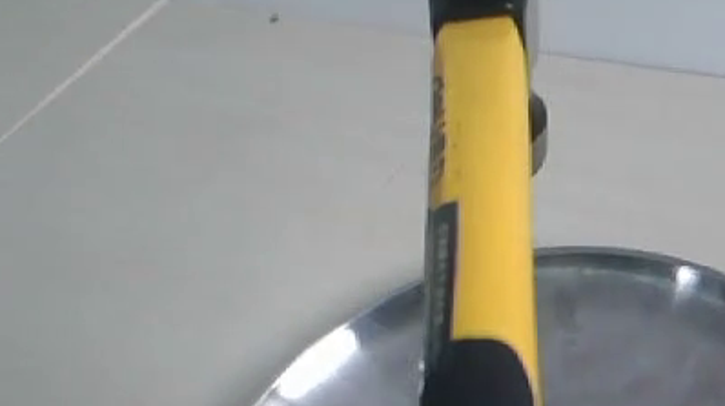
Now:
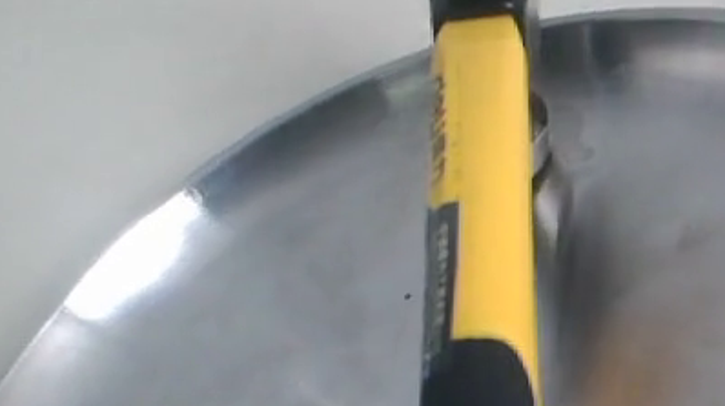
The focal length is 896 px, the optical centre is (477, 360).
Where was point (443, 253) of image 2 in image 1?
moved
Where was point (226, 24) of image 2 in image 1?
[332, 200]
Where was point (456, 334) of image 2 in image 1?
moved
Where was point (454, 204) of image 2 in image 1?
moved
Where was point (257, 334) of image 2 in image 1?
out of view
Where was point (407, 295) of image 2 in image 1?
hidden
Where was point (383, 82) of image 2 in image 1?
hidden
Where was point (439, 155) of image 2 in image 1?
moved
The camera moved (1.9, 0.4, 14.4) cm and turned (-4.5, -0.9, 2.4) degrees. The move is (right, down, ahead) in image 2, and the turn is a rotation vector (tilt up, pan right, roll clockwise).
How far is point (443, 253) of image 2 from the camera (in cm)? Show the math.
Match in image 1: it moved, so can't triangulate
Depth: about 13.6 cm
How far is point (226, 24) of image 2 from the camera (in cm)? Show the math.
Match in image 1: (332, 200)
Lens distortion: small
Without the rotation = (332, 200) rotated by (4.5, 0.9, -2.4) degrees = (336, 133)
Shift in x = 336 - 226 = 110 px
Pixels from centre = 336 - 477 = -141 px
Depth = (focal length * move right - pixels from centre * move ahead) / shift = (896 * 1.9 - (-141) * 14.4) / 110 = (1702.4 - (-2030.4)) / 110 = 3732.8 / 110 = 33.9 cm
